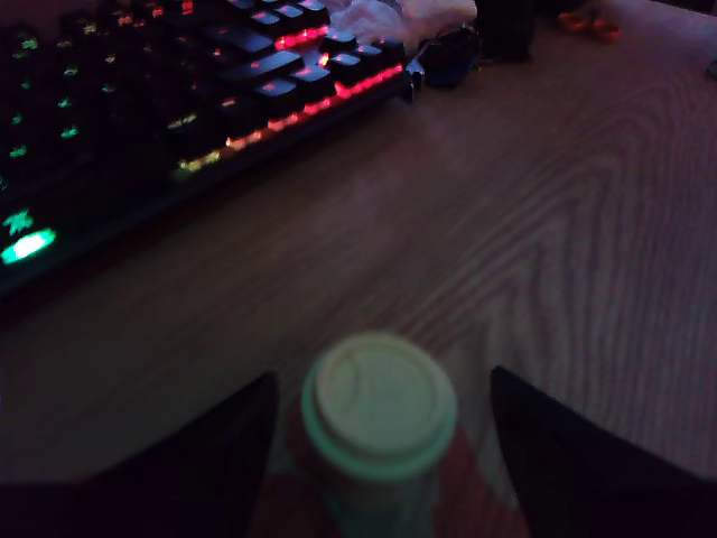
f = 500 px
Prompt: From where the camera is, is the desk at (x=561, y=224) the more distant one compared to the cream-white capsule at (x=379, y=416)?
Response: yes

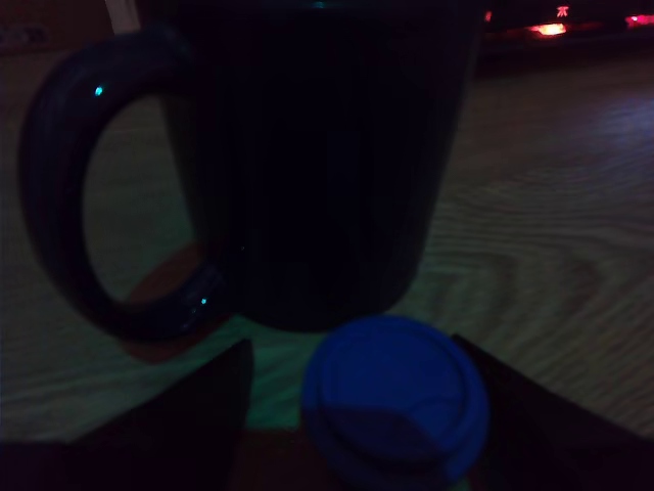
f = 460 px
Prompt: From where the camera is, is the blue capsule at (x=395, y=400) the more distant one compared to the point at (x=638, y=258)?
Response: no

